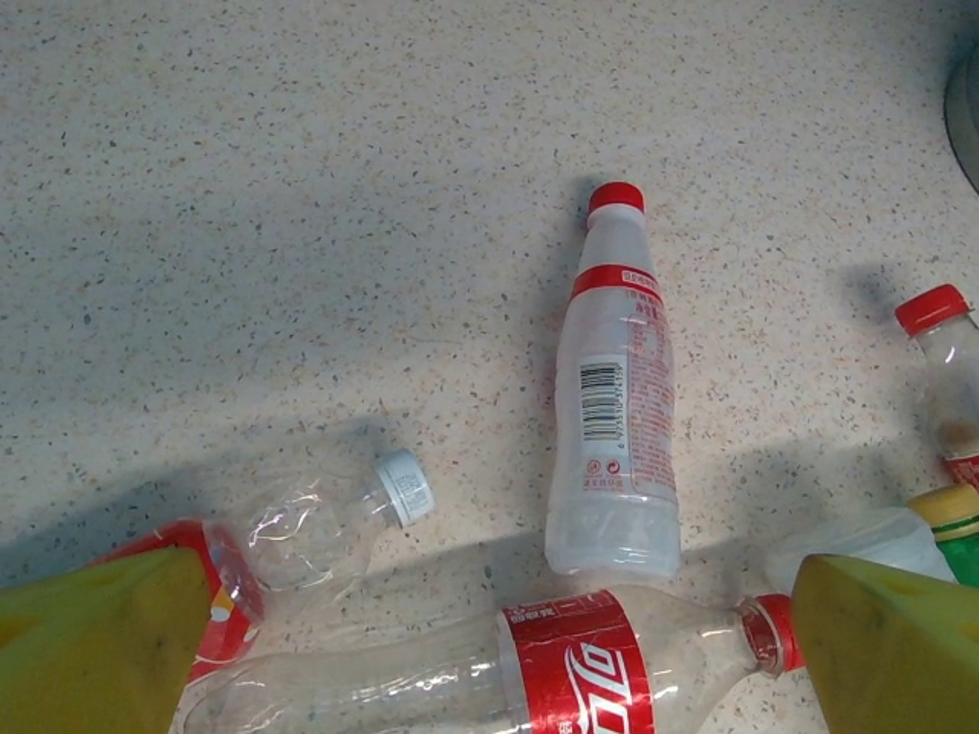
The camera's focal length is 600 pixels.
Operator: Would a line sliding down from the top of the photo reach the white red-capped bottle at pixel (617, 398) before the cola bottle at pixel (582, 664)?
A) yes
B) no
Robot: A) yes
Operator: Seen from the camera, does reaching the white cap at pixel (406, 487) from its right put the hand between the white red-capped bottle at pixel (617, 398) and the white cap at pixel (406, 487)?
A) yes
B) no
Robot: A) yes
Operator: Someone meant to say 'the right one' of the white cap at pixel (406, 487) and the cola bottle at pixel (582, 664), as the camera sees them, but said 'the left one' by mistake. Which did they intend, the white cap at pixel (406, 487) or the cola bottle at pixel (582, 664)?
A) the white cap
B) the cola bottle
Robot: B) the cola bottle
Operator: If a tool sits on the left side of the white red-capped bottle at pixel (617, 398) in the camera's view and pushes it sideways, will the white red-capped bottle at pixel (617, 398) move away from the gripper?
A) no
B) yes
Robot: B) yes
